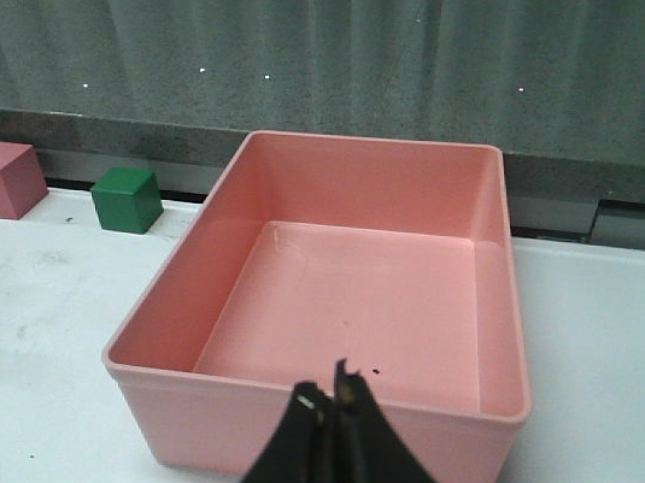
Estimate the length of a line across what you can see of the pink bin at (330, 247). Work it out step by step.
Real size: about 23.5 cm
Edges: (154, 279), (521, 333)
Size in pixels = sqrt((521 - 154)^2 + (333 - 279)^2) = 371 px
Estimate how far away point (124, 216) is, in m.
0.608
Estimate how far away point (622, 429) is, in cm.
42.0
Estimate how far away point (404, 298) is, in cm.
52.5
